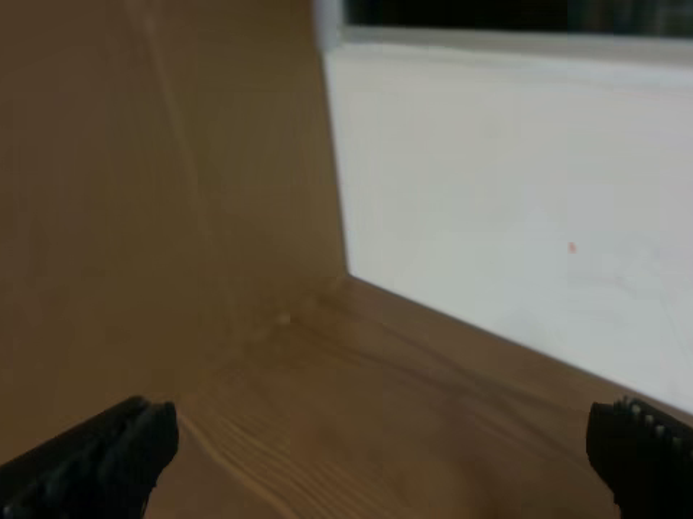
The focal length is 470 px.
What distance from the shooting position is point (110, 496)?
7.7 centimetres

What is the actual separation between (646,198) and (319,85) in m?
0.415

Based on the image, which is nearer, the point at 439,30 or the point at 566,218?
the point at 566,218

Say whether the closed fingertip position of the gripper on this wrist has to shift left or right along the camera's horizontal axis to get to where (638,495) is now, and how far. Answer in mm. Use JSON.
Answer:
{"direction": "right", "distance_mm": 43}

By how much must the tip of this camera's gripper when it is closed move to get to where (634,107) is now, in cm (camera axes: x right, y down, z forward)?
(25.5, -17.2, 30.8)

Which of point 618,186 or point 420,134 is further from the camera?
point 420,134

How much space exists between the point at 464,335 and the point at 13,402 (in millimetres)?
508

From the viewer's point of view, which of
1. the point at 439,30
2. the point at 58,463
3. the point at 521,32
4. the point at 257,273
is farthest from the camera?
the point at 257,273

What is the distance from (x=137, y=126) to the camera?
47.5 cm

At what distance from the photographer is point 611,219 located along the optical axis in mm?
461

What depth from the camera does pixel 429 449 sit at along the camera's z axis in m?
0.498

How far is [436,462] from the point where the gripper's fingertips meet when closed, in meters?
0.437

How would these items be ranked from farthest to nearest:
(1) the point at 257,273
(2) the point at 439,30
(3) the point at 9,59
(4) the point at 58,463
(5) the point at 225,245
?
(1) the point at 257,273 → (5) the point at 225,245 → (2) the point at 439,30 → (3) the point at 9,59 → (4) the point at 58,463

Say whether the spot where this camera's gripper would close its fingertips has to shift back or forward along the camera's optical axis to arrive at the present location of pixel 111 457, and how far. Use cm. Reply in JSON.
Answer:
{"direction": "back", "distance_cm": 1.9}

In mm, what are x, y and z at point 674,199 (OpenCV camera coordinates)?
(308, -56, 413)

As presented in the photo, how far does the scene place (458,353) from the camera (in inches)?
24.07

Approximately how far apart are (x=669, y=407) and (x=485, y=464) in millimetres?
233

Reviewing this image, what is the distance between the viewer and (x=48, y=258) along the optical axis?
1.488 feet

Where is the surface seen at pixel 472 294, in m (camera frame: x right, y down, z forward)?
(0.174, 0.049, 0.633)

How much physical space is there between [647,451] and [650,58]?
43.6cm

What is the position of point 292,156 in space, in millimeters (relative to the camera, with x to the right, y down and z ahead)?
(-70, -137, 629)

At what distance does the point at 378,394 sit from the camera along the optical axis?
56.9 centimetres

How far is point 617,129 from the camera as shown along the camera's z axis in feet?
1.380

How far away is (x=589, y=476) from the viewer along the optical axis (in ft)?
1.476

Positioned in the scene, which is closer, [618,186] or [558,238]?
[618,186]

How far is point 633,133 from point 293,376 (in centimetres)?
46.9

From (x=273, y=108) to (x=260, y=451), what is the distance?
400 mm
